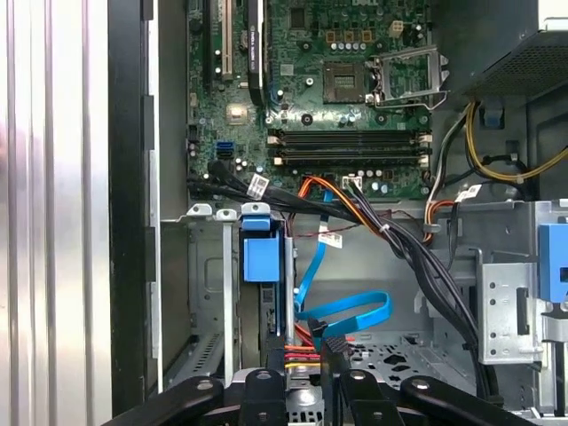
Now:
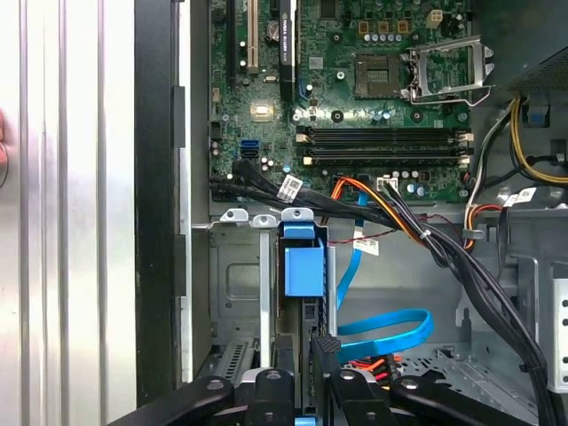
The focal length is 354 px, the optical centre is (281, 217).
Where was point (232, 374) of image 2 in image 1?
[204, 359]
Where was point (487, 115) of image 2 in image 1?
[447, 118]
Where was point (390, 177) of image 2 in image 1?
[355, 175]
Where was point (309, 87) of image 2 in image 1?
[280, 92]
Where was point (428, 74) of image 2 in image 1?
[391, 80]
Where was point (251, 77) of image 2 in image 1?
[226, 83]
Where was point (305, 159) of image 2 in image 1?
[276, 159]
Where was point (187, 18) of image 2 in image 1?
[156, 34]
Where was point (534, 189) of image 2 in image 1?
[480, 186]
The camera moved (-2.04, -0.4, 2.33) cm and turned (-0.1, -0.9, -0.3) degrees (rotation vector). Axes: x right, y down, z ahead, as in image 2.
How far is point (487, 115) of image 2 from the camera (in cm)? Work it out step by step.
Match in image 1: (447, 118)
Lens distortion: small
With the camera's turn undone = (447, 118) rotated by (0.1, 0.9, 0.3) degrees = (454, 117)
Shift in x = 454 - 487 = -33 px
Pixels from centre = 454 - 281 = 173 px
Depth = (focal length * move right - pixels from centre * move ahead) / shift = (354 * (-2.04) - 173 * 2.33) / (-33) = (-722.16 - 403.09) / (-33) = -1125.25 / (-33) = 34.1 cm
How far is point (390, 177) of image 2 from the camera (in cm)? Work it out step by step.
Match in image 1: (355, 175)
Lens distortion: small
With the camera's turn undone = (355, 175) rotated by (0.1, 0.9, 0.3) degrees = (361, 175)
Shift in x = 361 - 390 = -29 px
Pixels from centre = 361 - 281 = 80 px
Depth = (focal length * move right - pixels from centre * move ahead) / shift = (354 * (-2.04) - 80 * 2.33) / (-29) = (-722.16 - 186.4) / (-29) = -908.56 / (-29) = 31.3 cm
